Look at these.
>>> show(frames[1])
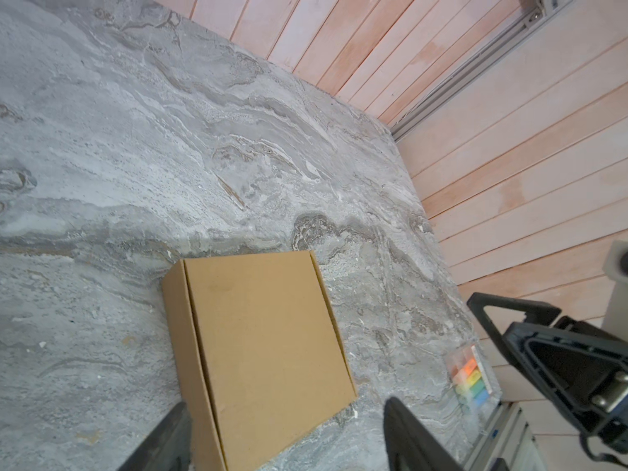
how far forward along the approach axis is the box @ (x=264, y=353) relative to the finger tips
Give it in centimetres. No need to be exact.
~10 centimeters
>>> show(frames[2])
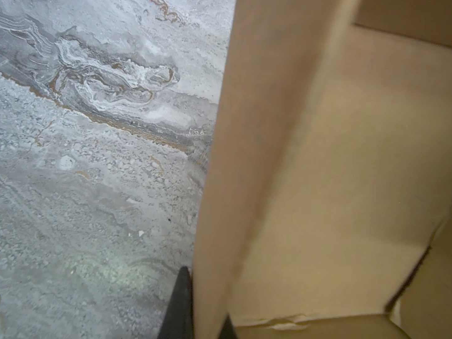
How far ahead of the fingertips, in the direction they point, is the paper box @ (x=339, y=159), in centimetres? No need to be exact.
~5 centimeters
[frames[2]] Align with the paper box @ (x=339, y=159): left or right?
right
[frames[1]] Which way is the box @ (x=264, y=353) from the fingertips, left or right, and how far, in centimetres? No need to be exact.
left: 2 centimeters
